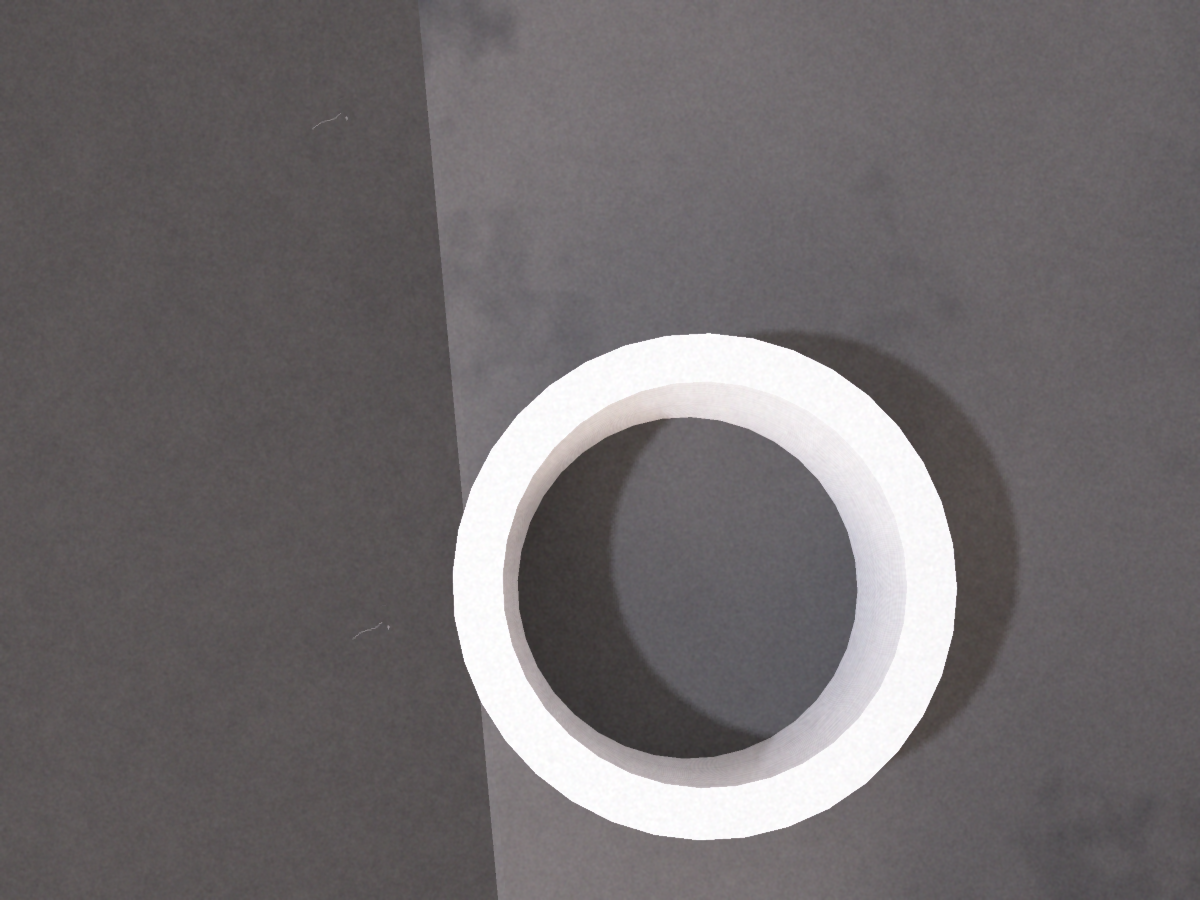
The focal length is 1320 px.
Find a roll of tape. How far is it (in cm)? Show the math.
Location: (882, 546)
Endpoints: (479, 474), (930, 699)
Apparent size = √((930 - 479)² + (699 - 474)²) = 504 px
Physical size ≈ 9.4 cm
Distance from the camera = focal length · physical size / apparent size = 1320 · 9.4 / 504 = 24.6 cm
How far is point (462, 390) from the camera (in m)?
0.30
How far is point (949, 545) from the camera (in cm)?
24.9
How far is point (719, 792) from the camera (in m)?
0.24
